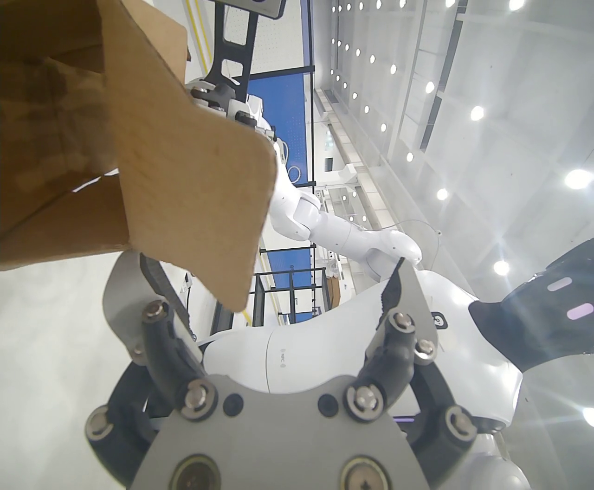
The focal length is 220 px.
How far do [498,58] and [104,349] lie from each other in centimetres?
519.0

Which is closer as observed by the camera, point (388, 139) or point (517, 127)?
point (517, 127)

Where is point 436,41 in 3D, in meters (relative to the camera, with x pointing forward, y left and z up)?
(3.660, -2.755, 3.749)

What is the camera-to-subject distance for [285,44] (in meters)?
2.185

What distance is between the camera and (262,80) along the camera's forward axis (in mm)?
2401

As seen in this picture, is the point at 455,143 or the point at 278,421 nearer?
the point at 278,421

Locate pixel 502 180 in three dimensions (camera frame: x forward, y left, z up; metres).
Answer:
(3.243, -3.405, 1.058)

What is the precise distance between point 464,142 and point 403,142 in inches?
59.07

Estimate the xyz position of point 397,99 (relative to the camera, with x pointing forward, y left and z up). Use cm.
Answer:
(491.3, -259.0, 342.6)

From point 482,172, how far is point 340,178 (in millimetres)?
3296

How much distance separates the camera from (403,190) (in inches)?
202.24

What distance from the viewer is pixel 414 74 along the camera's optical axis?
170.07 inches

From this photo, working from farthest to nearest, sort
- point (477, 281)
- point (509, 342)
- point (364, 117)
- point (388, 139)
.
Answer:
point (364, 117)
point (388, 139)
point (477, 281)
point (509, 342)

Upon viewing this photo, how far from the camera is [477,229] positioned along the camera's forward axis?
3.739m

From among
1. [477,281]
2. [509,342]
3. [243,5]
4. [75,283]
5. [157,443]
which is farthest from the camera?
[477,281]

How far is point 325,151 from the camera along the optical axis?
6399 mm

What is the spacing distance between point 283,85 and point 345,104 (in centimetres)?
543.4

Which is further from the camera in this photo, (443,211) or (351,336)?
(443,211)

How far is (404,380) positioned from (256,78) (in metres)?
3.026

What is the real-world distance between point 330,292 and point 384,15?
6357 mm

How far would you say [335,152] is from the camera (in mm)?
6423

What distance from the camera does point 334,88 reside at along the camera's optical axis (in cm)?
689.3

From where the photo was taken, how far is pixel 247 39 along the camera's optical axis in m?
0.177
